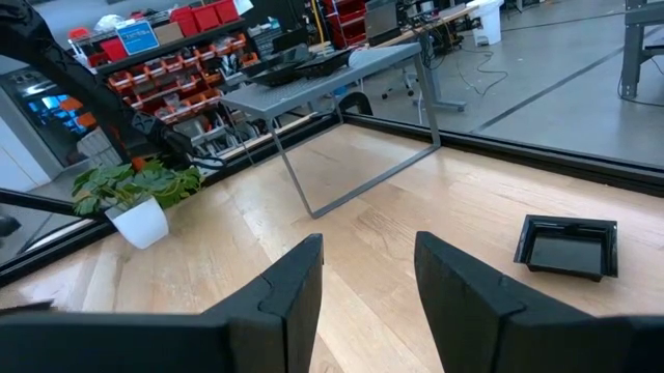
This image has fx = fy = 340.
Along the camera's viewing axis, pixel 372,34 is 240 cm out.
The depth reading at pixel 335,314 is 29 cm.
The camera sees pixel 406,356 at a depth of 24 cm.
